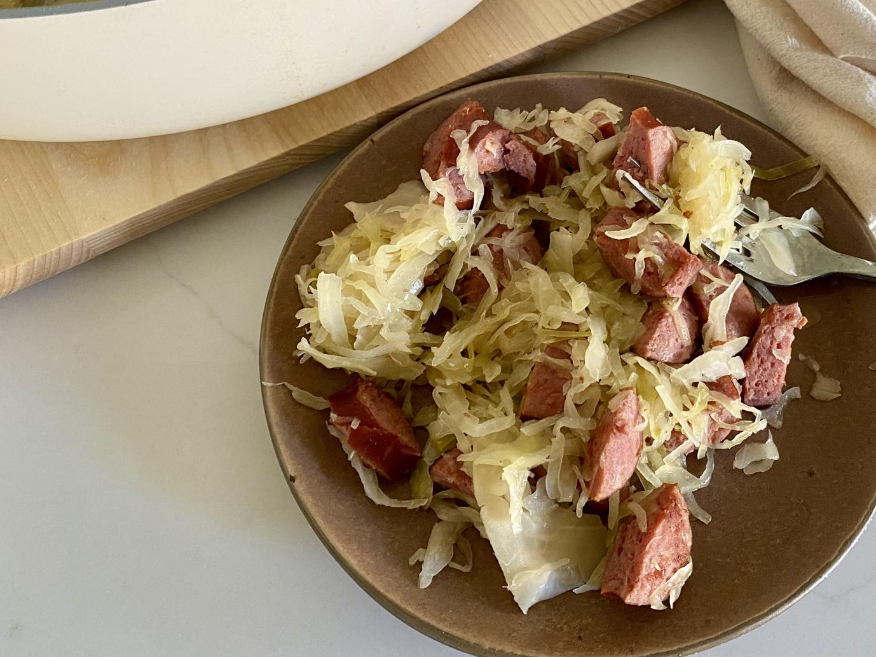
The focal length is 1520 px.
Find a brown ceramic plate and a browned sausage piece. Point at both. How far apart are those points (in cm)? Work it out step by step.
Brown ceramic plate: pixel (743, 508), depth ≈ 50.4 cm
Browned sausage piece: pixel (650, 551), depth ≈ 46.8 cm
Gap across the image ≈ 3.3 cm
Depth gap = 50.4 − 46.8 = 3.6 cm
Total distance = √(gap across the image² + depth gap²) = √(3.3² + 3.6²) = 4.9 cm
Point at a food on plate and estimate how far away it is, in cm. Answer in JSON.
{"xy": [552, 345], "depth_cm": 50.5}
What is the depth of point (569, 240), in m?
0.532
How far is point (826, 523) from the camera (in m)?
0.495
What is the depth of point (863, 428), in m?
0.512
